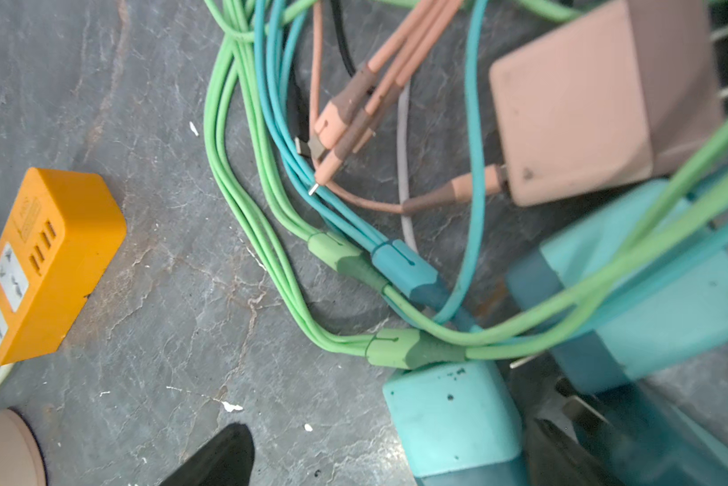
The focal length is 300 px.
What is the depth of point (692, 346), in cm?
7.5
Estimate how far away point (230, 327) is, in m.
0.171
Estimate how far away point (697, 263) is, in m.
0.069
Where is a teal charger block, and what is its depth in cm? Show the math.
Location: (452, 409)
Endpoints: (401, 443), (521, 424)
Size in the image = sqrt((521 - 401)^2 + (443 - 424)^2) = 121 px
Real size ≈ 4.0 cm
Depth = focal length * real size / size in the image = 300 * 4.0 / 121 = 9.9 cm
